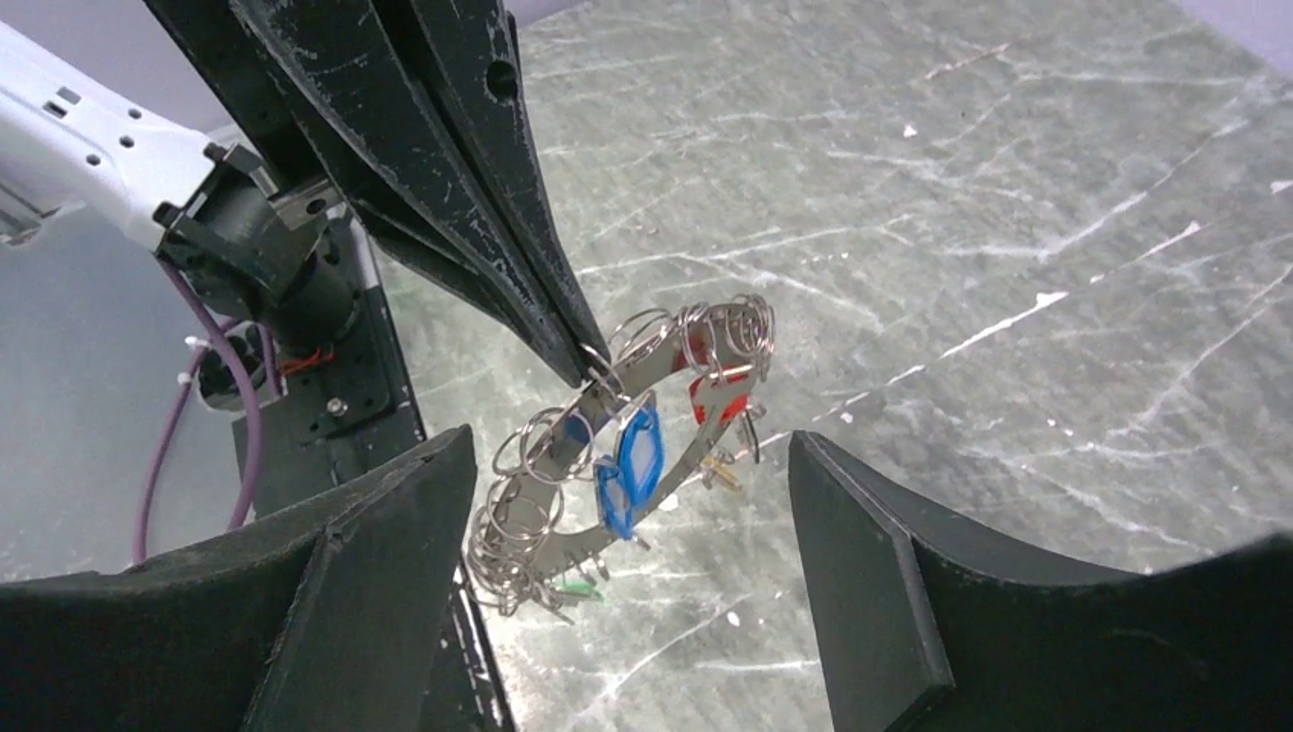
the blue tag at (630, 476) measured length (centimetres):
3.8
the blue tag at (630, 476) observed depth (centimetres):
20.2
